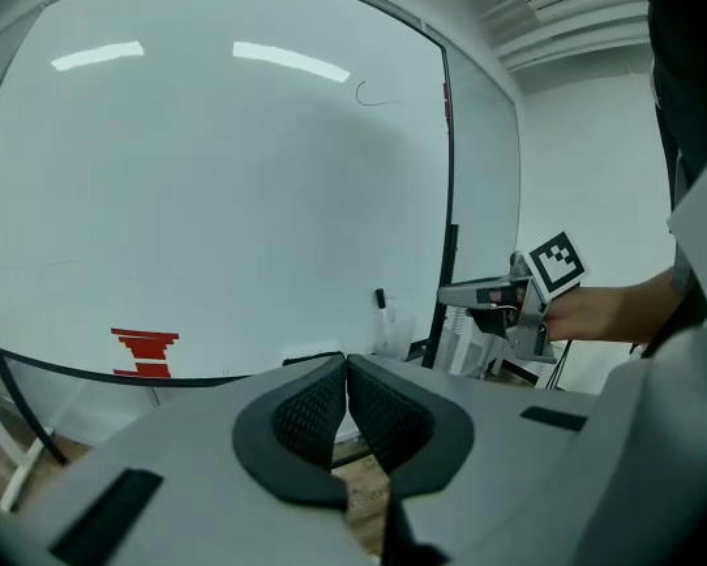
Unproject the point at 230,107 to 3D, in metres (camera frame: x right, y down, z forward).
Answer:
(-0.185, -0.264, 0.197)

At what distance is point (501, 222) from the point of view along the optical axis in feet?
3.683

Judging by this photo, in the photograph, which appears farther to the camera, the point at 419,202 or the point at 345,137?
the point at 419,202

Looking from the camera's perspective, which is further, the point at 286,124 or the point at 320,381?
the point at 286,124

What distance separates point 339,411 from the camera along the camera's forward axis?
0.322 ft

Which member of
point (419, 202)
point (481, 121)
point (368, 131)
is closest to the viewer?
point (368, 131)

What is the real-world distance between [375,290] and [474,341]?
1.358 meters

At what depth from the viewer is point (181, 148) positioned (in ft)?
0.606

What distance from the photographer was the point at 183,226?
220 mm

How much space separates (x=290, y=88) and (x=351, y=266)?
33.9cm

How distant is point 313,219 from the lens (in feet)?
1.019

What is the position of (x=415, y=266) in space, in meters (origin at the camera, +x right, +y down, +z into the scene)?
(0.143, -0.036, 0.444)

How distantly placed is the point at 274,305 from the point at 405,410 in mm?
290

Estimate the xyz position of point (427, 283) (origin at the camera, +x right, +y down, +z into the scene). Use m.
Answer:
(0.183, 0.003, 0.477)

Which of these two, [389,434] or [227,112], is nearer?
[389,434]

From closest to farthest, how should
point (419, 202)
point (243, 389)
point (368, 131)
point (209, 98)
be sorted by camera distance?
point (243, 389)
point (209, 98)
point (368, 131)
point (419, 202)

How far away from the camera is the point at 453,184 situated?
0.446 metres

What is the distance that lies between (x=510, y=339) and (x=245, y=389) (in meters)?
0.292

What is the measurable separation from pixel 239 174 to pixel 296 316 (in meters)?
0.252

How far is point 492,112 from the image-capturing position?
0.888 meters

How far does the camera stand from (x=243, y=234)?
0.265 m

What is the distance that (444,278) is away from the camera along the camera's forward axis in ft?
1.628

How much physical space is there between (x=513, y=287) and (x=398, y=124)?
375mm
